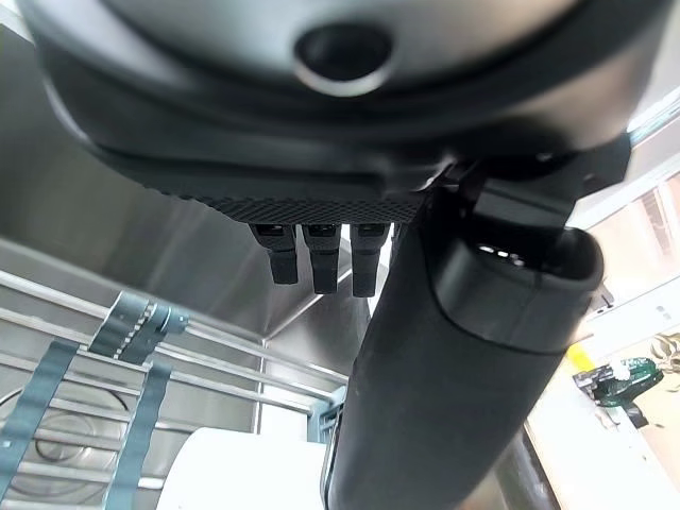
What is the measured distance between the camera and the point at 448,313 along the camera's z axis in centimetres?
6.9

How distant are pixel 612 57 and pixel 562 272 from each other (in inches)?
1.37

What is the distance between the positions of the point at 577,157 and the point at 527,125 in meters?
0.014

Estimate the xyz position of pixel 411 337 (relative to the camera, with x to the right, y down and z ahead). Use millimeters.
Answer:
(13, 16, 76)

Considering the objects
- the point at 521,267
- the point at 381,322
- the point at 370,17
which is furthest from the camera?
the point at 381,322

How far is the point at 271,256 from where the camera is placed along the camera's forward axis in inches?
5.81

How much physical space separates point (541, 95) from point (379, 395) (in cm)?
7.3

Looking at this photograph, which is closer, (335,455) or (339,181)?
(339,181)

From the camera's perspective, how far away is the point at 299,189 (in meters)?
0.063

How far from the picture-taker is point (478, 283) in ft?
0.206

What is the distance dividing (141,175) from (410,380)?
7.2cm

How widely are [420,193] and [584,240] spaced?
3.6 cm

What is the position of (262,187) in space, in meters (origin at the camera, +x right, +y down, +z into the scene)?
(-0.018, -0.016, 0.062)

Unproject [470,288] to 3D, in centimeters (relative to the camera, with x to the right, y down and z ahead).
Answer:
(2.3, 0.4, 6.4)

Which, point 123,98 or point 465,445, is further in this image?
point 465,445

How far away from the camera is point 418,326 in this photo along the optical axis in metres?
0.074

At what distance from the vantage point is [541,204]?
6.0cm

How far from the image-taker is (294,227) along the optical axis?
140mm

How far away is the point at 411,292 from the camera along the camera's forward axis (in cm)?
7.5

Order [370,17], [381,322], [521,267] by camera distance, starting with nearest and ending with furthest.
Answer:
[370,17] → [521,267] → [381,322]

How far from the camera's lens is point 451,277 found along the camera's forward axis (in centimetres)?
6.5

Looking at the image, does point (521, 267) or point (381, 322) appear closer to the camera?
point (521, 267)
